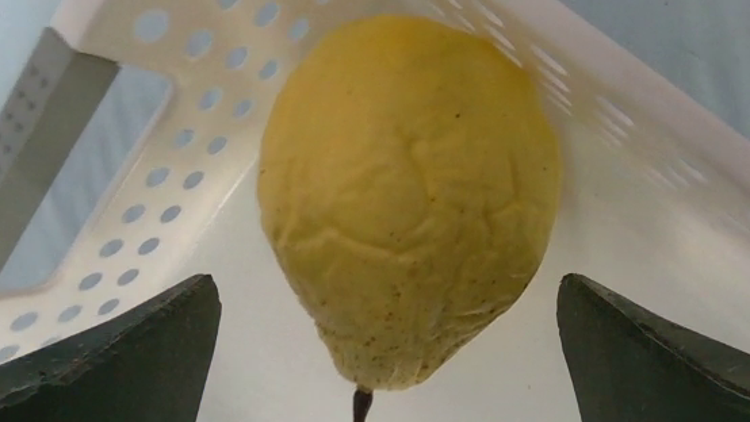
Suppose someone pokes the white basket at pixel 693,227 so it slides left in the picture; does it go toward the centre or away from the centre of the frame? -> Toward the centre
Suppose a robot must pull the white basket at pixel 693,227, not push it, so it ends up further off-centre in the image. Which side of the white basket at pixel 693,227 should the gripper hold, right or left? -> Right
